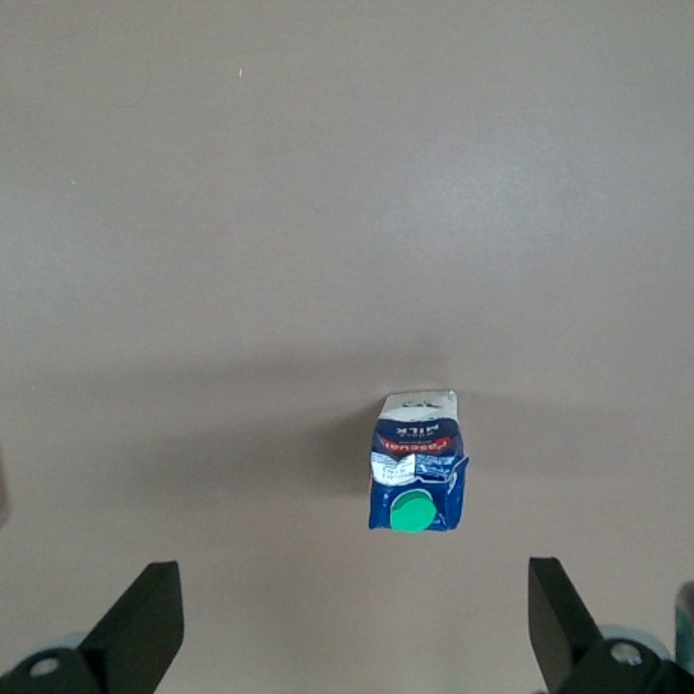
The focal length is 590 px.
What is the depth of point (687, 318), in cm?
60.9
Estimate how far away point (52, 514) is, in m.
0.657
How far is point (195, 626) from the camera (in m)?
0.674
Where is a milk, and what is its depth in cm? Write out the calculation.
Position in the image: (418, 482)
Endpoints: (369, 461), (468, 461)
Apparent size = 468 − 369 = 99 px
Real size ≈ 7.5 cm
Depth = focal length × real size / apparent size = 590 × 7.5 / 99 = 44.7 cm
